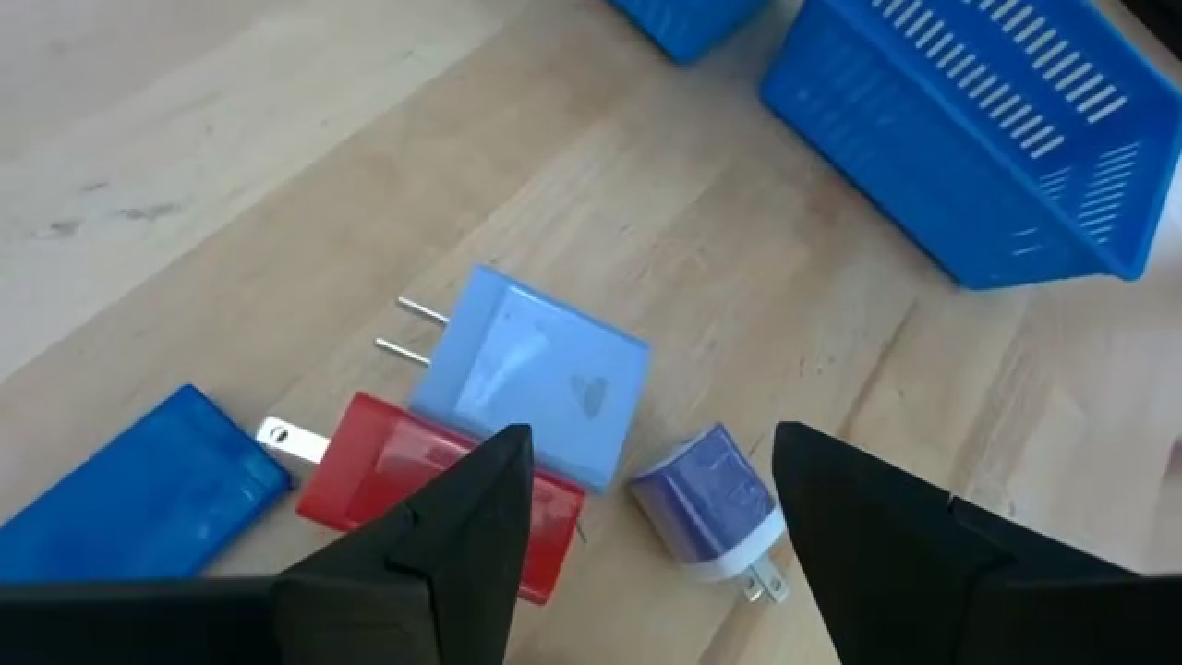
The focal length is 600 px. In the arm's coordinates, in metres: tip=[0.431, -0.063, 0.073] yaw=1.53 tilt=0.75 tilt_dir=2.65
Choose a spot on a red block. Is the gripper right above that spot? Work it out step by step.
Red block: at (390, 460)
Spot straight below the gripper: (567, 467)
Gap right in the picture ≈ -0.042 m
Gap up in the picture ≈ 0.000 m
Picture right, in the arm's axes = (cos(yaw), sin(yaw)) = (cos(1.53), sin(1.53)) = (0.041, 0.999)
Picture up, in the arm's axes = (-sin(yaw), cos(yaw)) = (-0.999, 0.041)
Move = gap right × picture right + gap up × picture up = -0.042 × (0.041, 0.999) + 0.000 × (-0.999, 0.041) = (-0.002, -0.042) m
Target = tip + move = (0.431, -0.063) + (-0.002, -0.042) = (0.429, -0.105) m
Distance to move = √((-0.002)² + (-0.042)²) = 0.042 m
Lined up (within 0.02 m)? 0.042 ≥ 0.02, so no
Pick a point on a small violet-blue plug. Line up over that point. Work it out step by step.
Small violet-blue plug: at (711, 508)
Spot straight below the gripper: (567, 467)
Gap right in the picture ≈ 0.040 m
Gap up in the picture ≈ -0.009 m
Picture right, in the arm's axes = (cos(yaw), sin(yaw)) = (cos(1.53), sin(1.53)) = (0.041, 0.999)
Picture up, in the arm's axes = (-sin(yaw), cos(yaw)) = (-0.999, 0.041)
Move = gap right × picture right + gap up × picture up = 0.040 × (0.041, 0.999) + (-0.009) × (-0.999, 0.041) = (0.011, 0.040) m
Target = tip + move = (0.431, -0.063) + (0.011, 0.040) = (0.442, -0.023) m
Distance to move = √(0.011² + 0.040²) = 0.041 m
Lined up before the move (within 0.02 m)? 0.041 ≥ 0.02, so no
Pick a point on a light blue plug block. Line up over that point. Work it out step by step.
Light blue plug block: at (527, 361)
Spot straight below the gripper: (567, 467)
Gap right in the picture ≈ -0.011 m
Gap up in the picture ≈ 0.027 m
Picture right, in the arm's axes = (cos(yaw), sin(yaw)) = (cos(1.53), sin(1.53)) = (0.041, 0.999)
Picture up, in the arm's axes = (-sin(yaw), cos(yaw)) = (-0.999, 0.041)
Move = gap right × picture right + gap up × picture up = -0.011 × (0.041, 0.999) + 0.027 × (-0.999, 0.041) = (-0.027, -0.010) m
Target = tip + move = (0.431, -0.063) + (-0.027, -0.010) = (0.404, -0.073) m
Distance to move = √((-0.027)² + (-0.010)²) = 0.029 m
Lined up before the move (within 0.02 m)? 0.029 ≥ 0.02, so no
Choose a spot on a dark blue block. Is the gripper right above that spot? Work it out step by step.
Dark blue block: at (137, 499)
Spot straight below the gripper: (567, 467)
Gap right in the picture ≈ -0.094 m
Gap up in the picture ≈ -0.009 m
Picture right, in the arm's axes = (cos(yaw), sin(yaw)) = (cos(1.53), sin(1.53)) = (0.041, 0.999)
Picture up, in the arm's axes = (-sin(yaw), cos(yaw)) = (-0.999, 0.041)
Move = gap right × picture right + gap up × picture up = -0.094 × (0.041, 0.999) + (-0.009) × (-0.999, 0.041) = (0.005, -0.094) m
Target = tip + move = (0.431, -0.063) + (0.005, -0.094) = (0.436, -0.157) m
Distance to move = √(0.005² + (-0.094)²) = 0.094 m
Lined up (within 0.02 m)? 0.094 ≥ 0.02, so no
